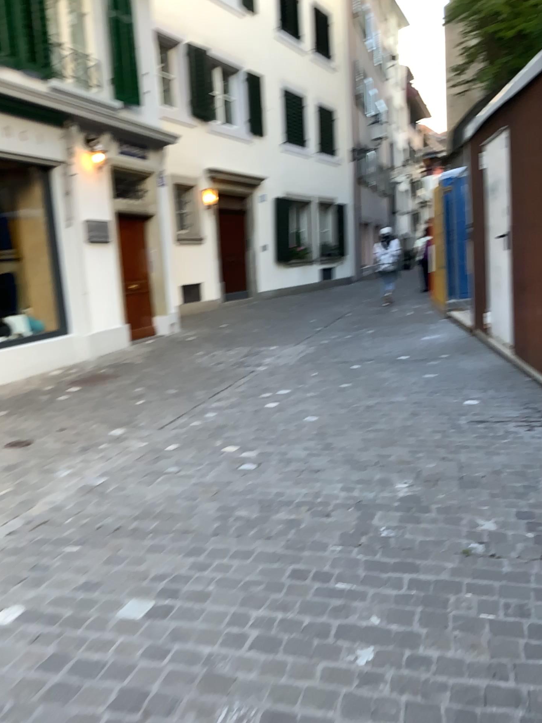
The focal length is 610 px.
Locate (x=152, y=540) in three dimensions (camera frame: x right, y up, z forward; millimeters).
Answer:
(-542, -820, 2780)

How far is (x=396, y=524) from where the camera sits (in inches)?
107

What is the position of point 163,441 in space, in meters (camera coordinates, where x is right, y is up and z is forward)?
(-0.76, -0.57, 4.30)

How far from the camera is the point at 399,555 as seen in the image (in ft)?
8.05

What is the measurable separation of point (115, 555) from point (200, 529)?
1.32 ft

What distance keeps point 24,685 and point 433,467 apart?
227 cm

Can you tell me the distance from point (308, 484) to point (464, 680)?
5.31 feet

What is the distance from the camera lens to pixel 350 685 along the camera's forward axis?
1745mm

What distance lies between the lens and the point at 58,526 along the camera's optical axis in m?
3.02

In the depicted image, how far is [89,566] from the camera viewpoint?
259 cm

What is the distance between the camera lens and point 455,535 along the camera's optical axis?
257 cm

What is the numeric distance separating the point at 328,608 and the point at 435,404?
8.94ft

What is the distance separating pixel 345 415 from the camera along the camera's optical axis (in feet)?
14.9

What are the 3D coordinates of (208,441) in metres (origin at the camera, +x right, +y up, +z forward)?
(-0.43, -0.56, 4.22)

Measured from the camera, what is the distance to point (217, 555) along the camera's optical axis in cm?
260

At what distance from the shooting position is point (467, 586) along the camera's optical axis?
219cm

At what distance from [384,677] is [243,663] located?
17.0 inches

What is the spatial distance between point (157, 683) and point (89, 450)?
256cm
